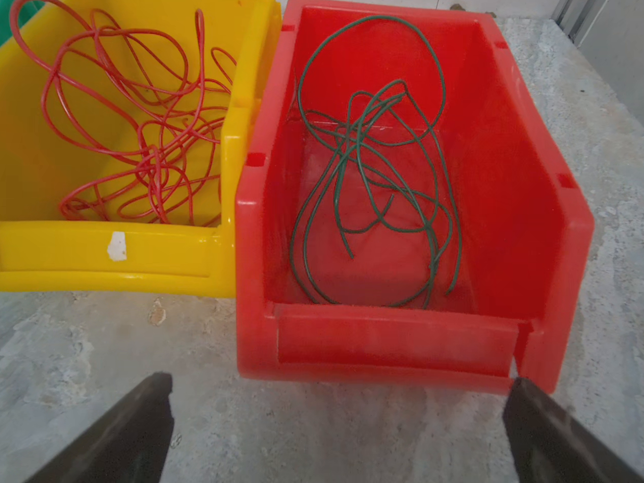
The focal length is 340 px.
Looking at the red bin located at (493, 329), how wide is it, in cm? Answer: 12.3
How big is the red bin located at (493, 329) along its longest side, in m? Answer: 0.184
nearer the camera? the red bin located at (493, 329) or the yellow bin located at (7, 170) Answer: red bin
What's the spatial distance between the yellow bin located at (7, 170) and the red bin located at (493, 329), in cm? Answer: 21.9
